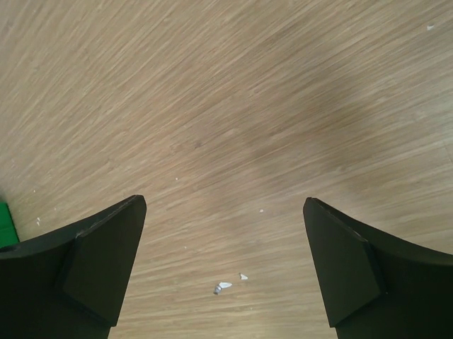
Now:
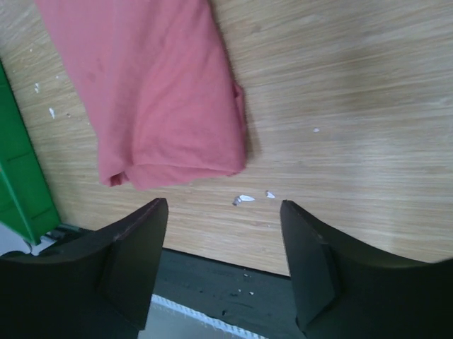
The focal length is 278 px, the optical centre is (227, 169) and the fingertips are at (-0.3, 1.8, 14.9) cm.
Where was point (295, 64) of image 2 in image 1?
[231, 164]
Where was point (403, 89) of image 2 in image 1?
[310, 166]
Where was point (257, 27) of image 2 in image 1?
[198, 143]
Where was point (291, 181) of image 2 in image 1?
[256, 260]
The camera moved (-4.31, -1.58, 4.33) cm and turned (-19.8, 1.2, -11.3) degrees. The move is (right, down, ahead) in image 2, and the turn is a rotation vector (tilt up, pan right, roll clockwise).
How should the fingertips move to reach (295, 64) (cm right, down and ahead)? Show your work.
Match in image 1: (231, 164)
Lens distortion: small
Without the rotation = (231, 164) rotated by (19.8, -1.2, 11.3) degrees = (236, 64)
Disparity in x = 236 - 295 = -59 px
Pixels from centre = 236 - 227 = 9 px
Depth = (focal length * move right - pixels from centre * move ahead) / disparity = (278 * (-4.31) - 9 * 4.33) / (-59) = (-1198.18 - 38.97) / (-59) = -1237.15 / (-59) = 21.0 cm
Right of the camera = (x - centre x) * depth / focal length = (295 - 227) * 21.0 / 278 = 5.1 cm
Down from the camera = (y - centre y) * depth / focal length = (64 - 169) * 21.0 / 278 = -7.9 cm
Offset = (right, down, depth) - fingertips = (5.1, -7.9, 21.0) - (-0.3, 1.8, 14.9) = (5.4, -9.7, 6.1) cm
Would the fingertips close on that exact spot? no
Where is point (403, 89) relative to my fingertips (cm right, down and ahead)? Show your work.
Match in image 1: (310, 166)
Lens distortion: small
Without the rotation = (310, 166) rotated by (19.8, -1.2, 11.3) degrees = (317, 84)
Disparity in x = 317 - 403 = -86 px
Pixels from centre = 317 - 227 = 90 px
Depth = (focal length * move right - pixels from centre * move ahead) / disparity = (278 * (-4.31) - 90 * 4.33) / (-86) = (-1198.18 - 389.7) / (-86) = -1587.88 / (-86) = 18.5 cm
Right of the camera: about 11.9 cm
Down from the camera: about -5.4 cm
Offset = (right, down, depth) - fingertips = (11.9, -5.4, 18.5) - (-0.3, 1.8, 14.9) = (12.2, -7.2, 3.6) cm
Would the fingertips close on that exact spot? no
